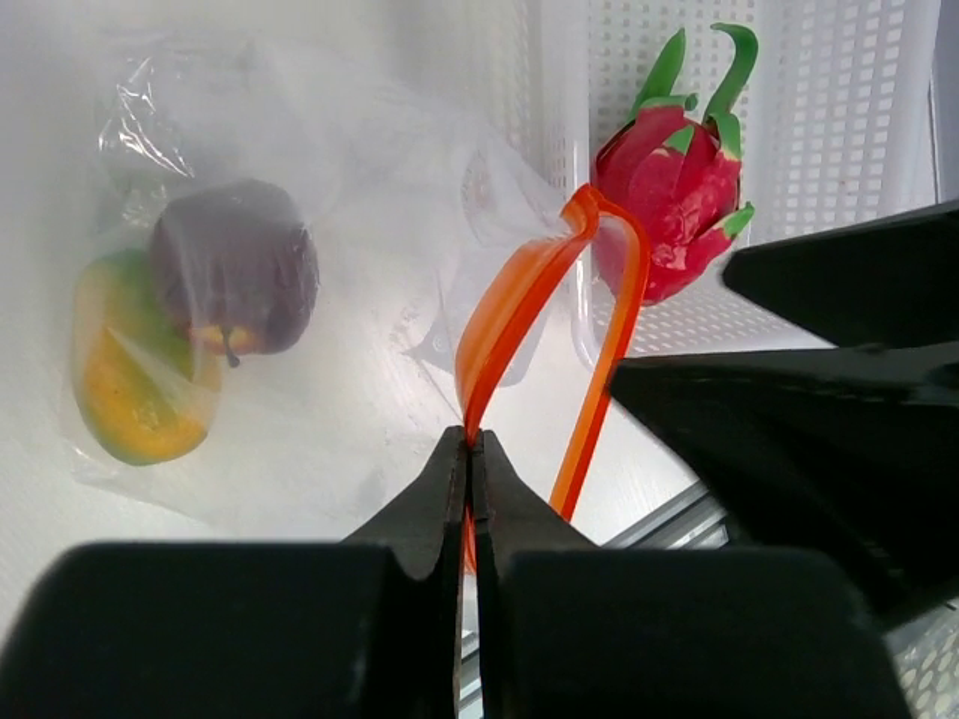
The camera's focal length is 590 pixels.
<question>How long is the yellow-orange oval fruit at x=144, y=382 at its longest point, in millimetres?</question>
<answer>109</answer>
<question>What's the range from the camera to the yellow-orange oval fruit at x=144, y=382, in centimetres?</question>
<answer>29.2</answer>
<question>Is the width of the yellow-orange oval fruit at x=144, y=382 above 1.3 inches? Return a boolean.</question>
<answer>True</answer>
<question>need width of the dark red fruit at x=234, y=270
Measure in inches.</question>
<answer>3.5</answer>
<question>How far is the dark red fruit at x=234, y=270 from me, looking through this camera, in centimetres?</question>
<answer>31.8</answer>
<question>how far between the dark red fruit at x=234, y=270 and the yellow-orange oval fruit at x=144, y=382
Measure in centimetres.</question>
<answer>7.5</answer>
